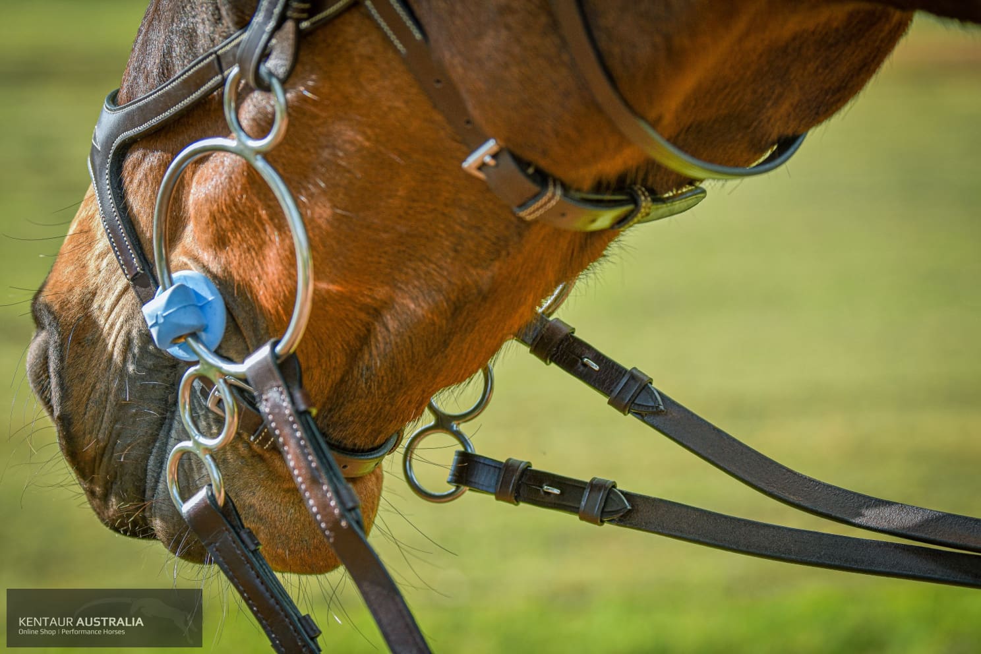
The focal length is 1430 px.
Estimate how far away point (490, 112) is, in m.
0.46
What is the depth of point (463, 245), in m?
0.50
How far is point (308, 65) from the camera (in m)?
0.48
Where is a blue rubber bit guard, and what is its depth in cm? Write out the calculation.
Position in the image: (185, 315)
Edge pixels: (165, 350), (207, 277)
Span in pixels = √((207 - 165)² + (350 - 277)²) = 84 px
True span ≈ 3.0 cm
Distance = focal length · true span / span in pixels = 1430 · 3.0 / 84 = 51.1 cm
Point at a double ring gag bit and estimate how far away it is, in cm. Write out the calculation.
Position in the image: (204, 353)
Edge pixels: (180, 506), (267, 74)
Span in pixels = √((267 - 180)² + (506 - 74)²) = 441 px
True span ≈ 15.3 cm
Distance = focal length · true span / span in pixels = 1430 · 15.3 / 441 = 49.6 cm
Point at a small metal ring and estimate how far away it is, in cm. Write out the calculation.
Position in the image: (225, 413)
Edge pixels: (195, 364), (219, 448)
Span in pixels = √((219 - 195)² + (448 - 364)²) = 87 px
True span ≈ 3.1 cm
Distance = focal length · true span / span in pixels = 1430 · 3.1 / 87 = 51.0 cm
